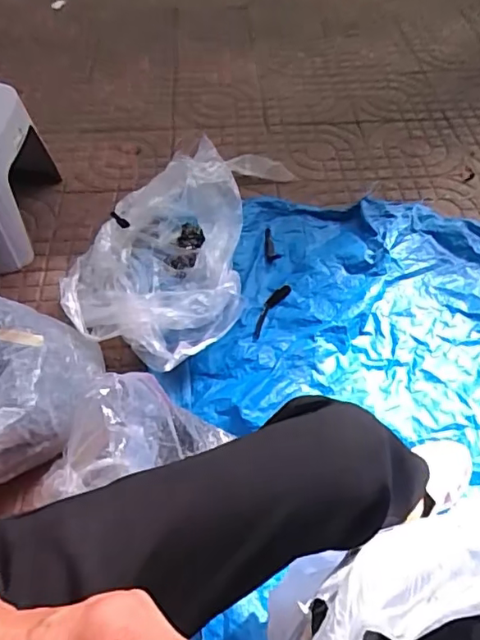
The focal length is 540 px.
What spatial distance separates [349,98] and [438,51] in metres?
0.453

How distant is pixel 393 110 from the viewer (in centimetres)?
152.7

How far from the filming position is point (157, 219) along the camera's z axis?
1.106 m

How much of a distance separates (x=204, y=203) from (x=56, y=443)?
53.8cm

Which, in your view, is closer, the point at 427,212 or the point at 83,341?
the point at 83,341

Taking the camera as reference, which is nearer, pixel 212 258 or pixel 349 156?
pixel 212 258

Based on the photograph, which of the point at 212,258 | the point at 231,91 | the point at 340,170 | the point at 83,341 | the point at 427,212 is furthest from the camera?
the point at 231,91

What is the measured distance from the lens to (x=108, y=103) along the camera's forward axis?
4.576 ft

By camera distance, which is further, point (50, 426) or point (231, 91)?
point (231, 91)

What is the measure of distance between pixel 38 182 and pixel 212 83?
1.934 feet

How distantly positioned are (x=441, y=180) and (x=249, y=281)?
59.7 centimetres

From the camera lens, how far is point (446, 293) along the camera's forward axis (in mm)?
1070

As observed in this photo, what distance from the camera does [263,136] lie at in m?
1.428

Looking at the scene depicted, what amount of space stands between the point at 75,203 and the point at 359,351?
0.736 m

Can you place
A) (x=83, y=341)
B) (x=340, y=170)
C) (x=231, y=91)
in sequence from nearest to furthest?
1. (x=83, y=341)
2. (x=340, y=170)
3. (x=231, y=91)

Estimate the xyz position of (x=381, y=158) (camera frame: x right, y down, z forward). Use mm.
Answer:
(359, -410, 1340)

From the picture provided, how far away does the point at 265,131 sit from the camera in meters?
1.494

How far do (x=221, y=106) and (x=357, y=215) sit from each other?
0.606m

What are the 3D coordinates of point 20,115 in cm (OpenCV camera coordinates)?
(-42.1, -39.5, 105.4)

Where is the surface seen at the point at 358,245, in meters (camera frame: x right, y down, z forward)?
(0.249, -0.157, 1.118)

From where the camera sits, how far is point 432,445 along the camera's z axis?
33.74 inches

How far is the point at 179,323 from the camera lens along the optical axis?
911 millimetres

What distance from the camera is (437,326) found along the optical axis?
1014 millimetres
